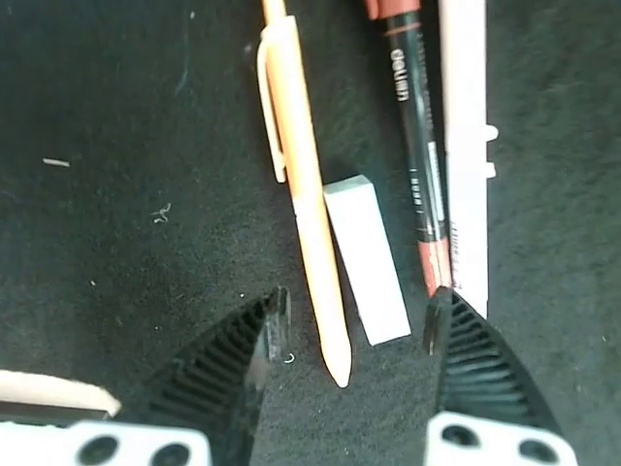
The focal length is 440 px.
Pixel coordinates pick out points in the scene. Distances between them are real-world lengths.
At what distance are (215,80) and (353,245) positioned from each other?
7.0 centimetres

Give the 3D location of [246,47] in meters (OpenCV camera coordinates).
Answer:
(-0.018, -0.055, 0.136)

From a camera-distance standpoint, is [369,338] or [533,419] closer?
[533,419]

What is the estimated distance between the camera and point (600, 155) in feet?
0.53

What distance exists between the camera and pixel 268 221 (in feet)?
0.52

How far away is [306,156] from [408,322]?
0.266 ft

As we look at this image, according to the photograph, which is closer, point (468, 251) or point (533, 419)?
point (533, 419)

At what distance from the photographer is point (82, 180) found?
147 mm

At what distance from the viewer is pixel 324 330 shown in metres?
0.17

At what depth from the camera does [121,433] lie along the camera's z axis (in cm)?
7.4

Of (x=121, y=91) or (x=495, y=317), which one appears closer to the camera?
(x=121, y=91)

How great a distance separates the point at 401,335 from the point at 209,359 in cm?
8.7

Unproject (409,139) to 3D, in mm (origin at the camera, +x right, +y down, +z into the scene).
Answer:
(34, -28, 144)

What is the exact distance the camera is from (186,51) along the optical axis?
0.445ft

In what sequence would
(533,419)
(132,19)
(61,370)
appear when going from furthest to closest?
(61,370) > (132,19) > (533,419)

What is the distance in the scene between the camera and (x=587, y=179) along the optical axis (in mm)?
163

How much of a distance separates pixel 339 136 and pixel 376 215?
2.9 cm

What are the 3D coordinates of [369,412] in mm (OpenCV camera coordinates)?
(27, 80, 190)

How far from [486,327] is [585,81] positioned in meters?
0.10

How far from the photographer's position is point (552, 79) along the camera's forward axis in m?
0.15

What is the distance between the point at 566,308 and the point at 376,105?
118 mm

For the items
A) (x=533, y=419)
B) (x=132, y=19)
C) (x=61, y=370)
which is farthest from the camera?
(x=61, y=370)

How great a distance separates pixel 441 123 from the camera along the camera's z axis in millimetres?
146
